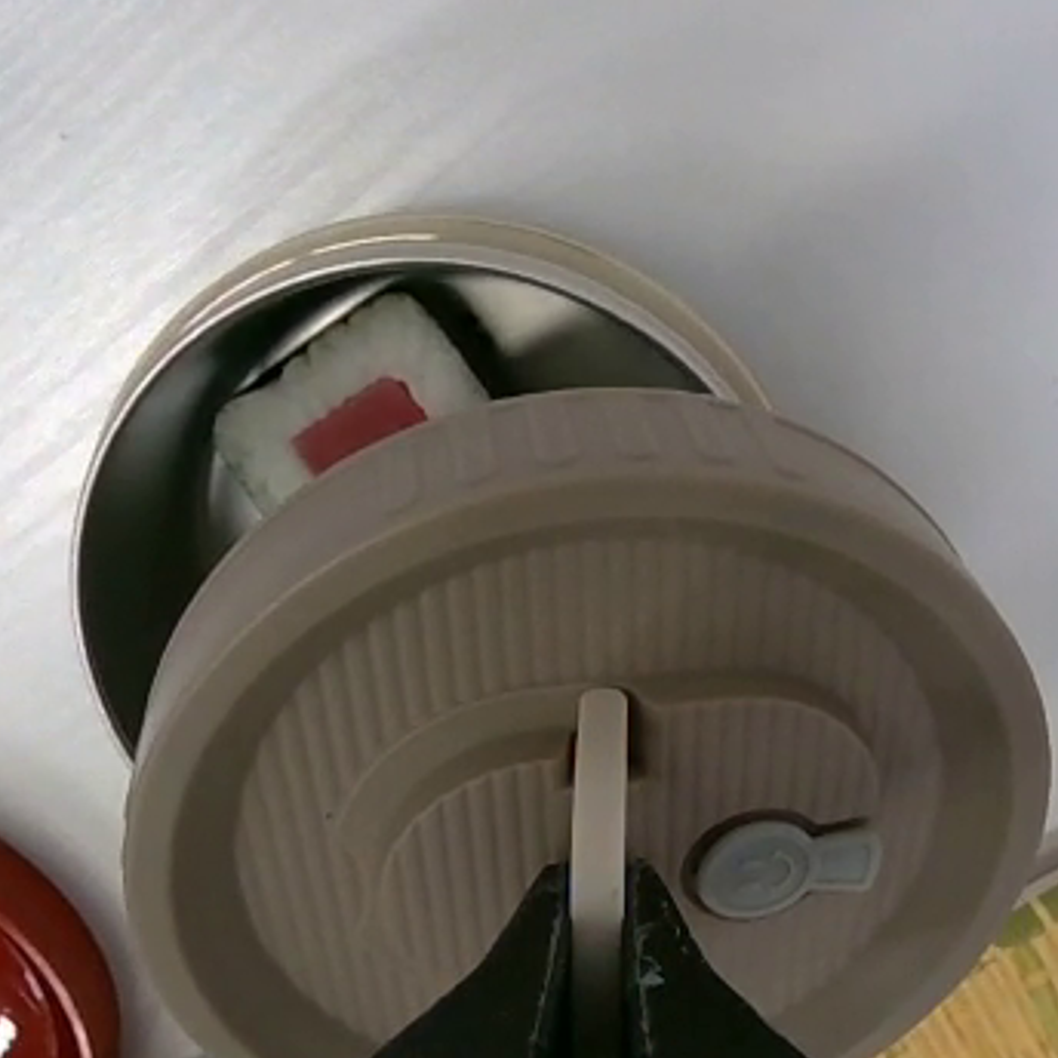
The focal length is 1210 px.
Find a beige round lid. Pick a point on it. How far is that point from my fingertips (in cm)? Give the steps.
Where the fingertips would meet: pixel (596, 875), depth ≈ 14.9 cm
Beige round lid: pixel (352, 795), depth ≈ 14.4 cm
Ahead = object depth - fingertip depth = 14.4 - 14.9 = -0.5 cm
Right of the fingertips ≈ -2.9 cm
Down from the fingertips ≈ -1.0 cm
Distance = √(ahead² + right² + down²) = √((-0.5)² + (-2.9)² + (-1.0)²) = 3.1 cm
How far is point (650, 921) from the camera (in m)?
0.118
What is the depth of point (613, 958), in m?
0.109
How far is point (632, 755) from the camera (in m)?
0.142
